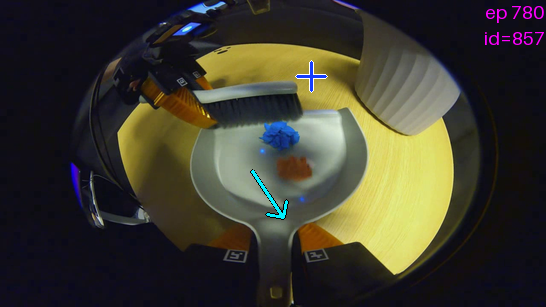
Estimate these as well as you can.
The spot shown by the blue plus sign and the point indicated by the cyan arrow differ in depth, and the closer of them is the point indicated by the cyan arrow.
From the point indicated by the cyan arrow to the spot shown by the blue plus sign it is 11.7 inches.
